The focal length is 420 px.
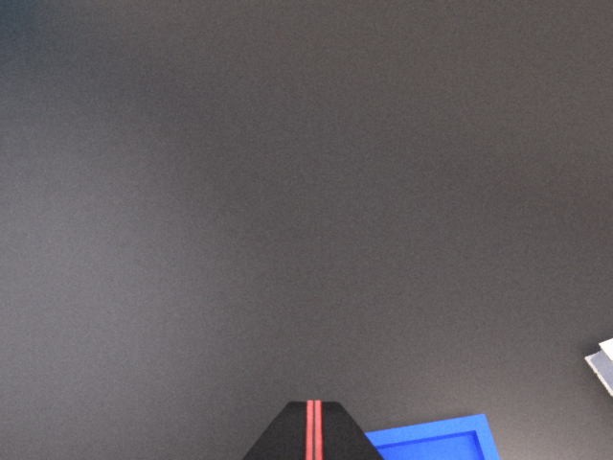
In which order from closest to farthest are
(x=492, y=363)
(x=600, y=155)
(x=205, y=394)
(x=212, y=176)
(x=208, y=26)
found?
(x=492, y=363) < (x=205, y=394) < (x=600, y=155) < (x=212, y=176) < (x=208, y=26)

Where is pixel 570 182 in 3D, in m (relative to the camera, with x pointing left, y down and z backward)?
(-0.176, -0.032, -0.281)

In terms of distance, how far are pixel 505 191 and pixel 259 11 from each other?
0.361m

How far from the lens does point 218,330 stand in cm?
27.2

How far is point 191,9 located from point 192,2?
0.055 feet

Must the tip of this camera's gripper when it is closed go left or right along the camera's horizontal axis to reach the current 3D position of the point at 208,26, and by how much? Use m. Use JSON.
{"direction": "left", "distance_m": 0.117}

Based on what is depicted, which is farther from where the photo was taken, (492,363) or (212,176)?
(212,176)

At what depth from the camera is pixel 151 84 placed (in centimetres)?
45.0

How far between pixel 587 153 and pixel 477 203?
0.085 metres

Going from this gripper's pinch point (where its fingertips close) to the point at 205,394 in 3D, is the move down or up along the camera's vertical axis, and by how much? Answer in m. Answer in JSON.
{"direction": "down", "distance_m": 0.054}

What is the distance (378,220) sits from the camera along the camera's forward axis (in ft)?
0.966

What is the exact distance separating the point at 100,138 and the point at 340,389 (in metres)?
0.336

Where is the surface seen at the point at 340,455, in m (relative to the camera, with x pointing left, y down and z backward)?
(-0.007, 0.044, -0.082)

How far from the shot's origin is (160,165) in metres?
0.374

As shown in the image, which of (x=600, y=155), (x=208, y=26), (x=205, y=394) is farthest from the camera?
(x=208, y=26)

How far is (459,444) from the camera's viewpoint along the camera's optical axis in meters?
0.208

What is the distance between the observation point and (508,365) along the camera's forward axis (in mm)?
226

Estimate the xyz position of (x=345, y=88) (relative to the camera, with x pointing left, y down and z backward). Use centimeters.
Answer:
(-3.5, -12.8, -38.2)

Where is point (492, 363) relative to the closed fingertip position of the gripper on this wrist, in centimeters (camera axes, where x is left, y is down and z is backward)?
(-9.9, 2.9, -12.5)

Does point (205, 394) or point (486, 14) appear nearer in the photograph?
point (205, 394)

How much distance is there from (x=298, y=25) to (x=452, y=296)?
1.133ft

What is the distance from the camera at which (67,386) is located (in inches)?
10.67

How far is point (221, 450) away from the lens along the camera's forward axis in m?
0.231

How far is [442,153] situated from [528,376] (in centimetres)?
16.5

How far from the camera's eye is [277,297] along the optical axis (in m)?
0.277

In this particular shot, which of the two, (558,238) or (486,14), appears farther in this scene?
(486,14)

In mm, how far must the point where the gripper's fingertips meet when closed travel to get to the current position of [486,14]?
423
